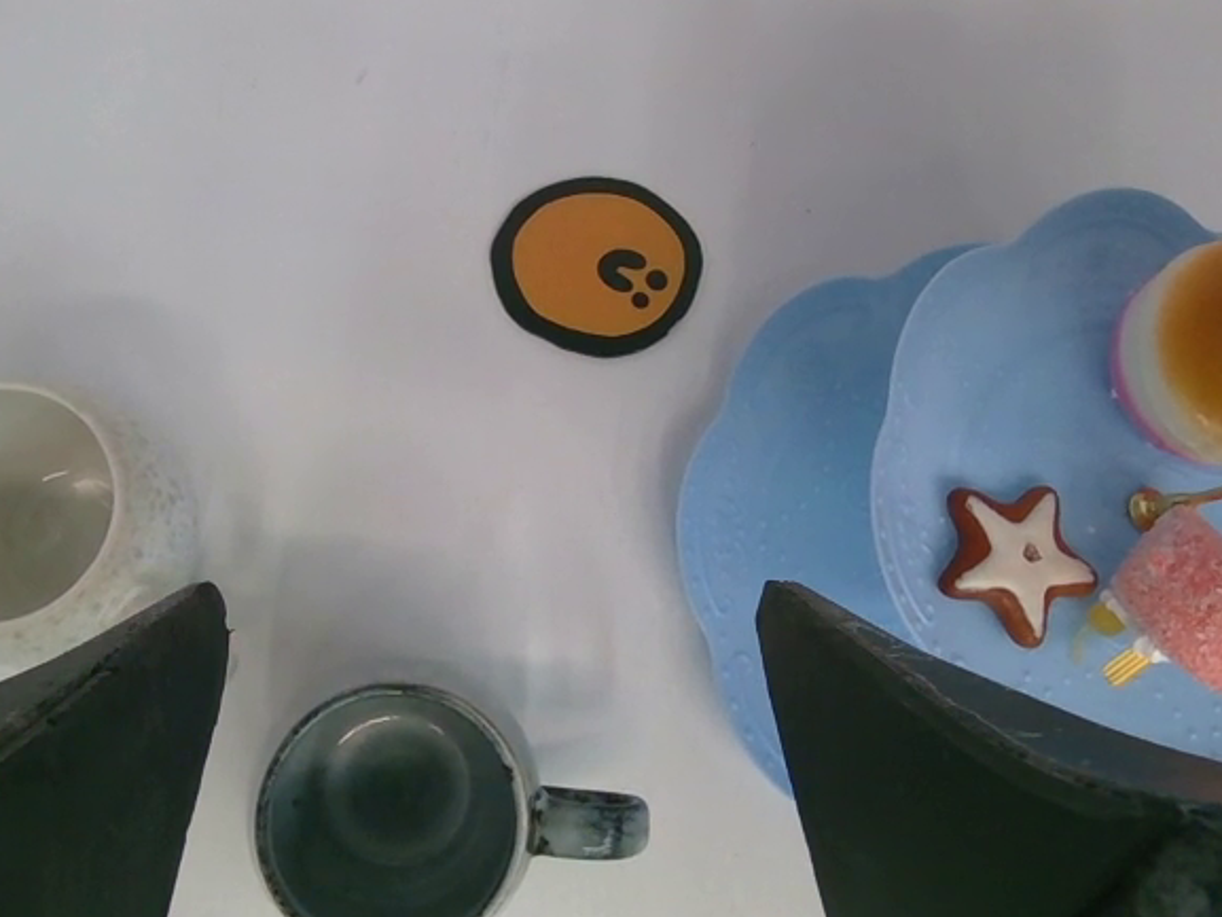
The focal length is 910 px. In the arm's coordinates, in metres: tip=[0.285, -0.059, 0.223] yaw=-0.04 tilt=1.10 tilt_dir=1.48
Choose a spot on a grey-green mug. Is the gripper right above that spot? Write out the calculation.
Grey-green mug: at (390, 820)
Going straight down, the gripper lands at: (445, 657)
Offset right in the image ≈ -0.021 m
Offset up in the image ≈ -0.060 m
Image right, in the arm's axes = (cos(yaw), sin(yaw)) = (cos(-0.04), sin(-0.04)) = (0.999, -0.040)
Image up, in the arm's axes = (-sin(yaw), cos(yaw)) = (0.040, 0.999)
Move = offset right × image right + offset up × image up = -0.021 × (0.999, -0.040) + (-0.060) × (0.040, 0.999) = (-0.023, -0.059) m
Goal = tip + move = (0.285, -0.059) + (-0.023, -0.059) = (0.262, -0.118) m
Distance to move = √((-0.023)² + (-0.059)²) = 0.063 m
Lined up (within 0.02 m)? 0.063 ≥ 0.02, so no
